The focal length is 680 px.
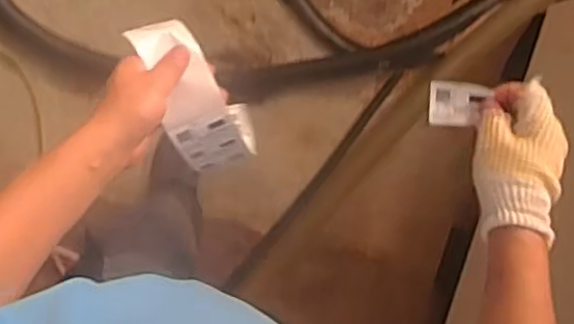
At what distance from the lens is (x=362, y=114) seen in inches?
60.96

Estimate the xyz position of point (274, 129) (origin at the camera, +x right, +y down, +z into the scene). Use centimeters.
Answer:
(-3.0, -7.4, 153.4)

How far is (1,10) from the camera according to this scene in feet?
4.623

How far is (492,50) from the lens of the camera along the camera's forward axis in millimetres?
1534

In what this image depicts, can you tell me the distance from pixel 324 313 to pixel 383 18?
0.696m

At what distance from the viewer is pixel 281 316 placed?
1.581 metres

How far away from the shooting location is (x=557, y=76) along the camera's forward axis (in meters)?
1.332

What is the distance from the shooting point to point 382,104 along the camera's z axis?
5.067ft

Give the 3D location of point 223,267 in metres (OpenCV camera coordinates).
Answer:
(-0.141, 0.232, 1.496)

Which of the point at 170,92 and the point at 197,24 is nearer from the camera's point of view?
the point at 170,92

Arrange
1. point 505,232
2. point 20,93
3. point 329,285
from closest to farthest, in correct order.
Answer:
point 505,232 < point 20,93 < point 329,285

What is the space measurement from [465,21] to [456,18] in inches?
0.85

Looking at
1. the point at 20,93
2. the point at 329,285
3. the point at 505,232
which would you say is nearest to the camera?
the point at 505,232

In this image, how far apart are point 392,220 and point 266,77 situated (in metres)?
0.443

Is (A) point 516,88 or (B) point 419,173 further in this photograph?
(B) point 419,173

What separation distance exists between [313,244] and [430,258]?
0.934ft

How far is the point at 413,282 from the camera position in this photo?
5.368 ft

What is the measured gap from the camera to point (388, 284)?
1634 mm

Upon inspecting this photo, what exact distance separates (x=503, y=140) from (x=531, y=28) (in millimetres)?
986

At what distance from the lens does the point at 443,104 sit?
67.1 centimetres

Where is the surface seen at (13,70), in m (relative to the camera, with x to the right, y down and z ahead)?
(-0.594, -0.200, 1.450)

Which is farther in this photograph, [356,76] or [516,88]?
[356,76]

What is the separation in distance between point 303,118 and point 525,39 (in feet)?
1.684
